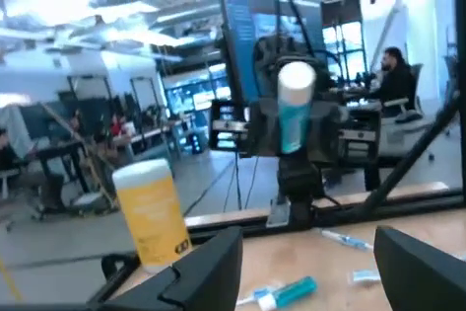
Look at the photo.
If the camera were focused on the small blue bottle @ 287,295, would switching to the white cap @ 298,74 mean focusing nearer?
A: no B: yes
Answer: B: yes
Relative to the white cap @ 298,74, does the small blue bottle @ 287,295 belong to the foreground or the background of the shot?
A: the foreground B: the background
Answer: B: the background
